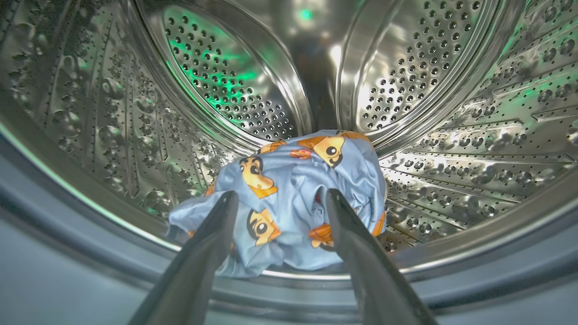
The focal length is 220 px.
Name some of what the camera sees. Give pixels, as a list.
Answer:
- clothes (293, 199)

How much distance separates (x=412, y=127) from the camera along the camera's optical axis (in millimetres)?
352

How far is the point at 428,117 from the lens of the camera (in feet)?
1.099

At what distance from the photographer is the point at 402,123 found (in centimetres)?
35.7

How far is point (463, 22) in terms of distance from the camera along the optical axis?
0.266 m

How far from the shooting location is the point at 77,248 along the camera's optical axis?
0.122 metres

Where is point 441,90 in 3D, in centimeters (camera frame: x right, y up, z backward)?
(22.6, 9.7, -31.6)

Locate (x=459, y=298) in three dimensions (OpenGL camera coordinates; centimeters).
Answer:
(9.9, -8.2, -12.1)

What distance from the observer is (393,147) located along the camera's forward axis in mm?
367

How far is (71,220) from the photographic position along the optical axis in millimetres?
125

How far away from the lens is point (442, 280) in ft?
0.437
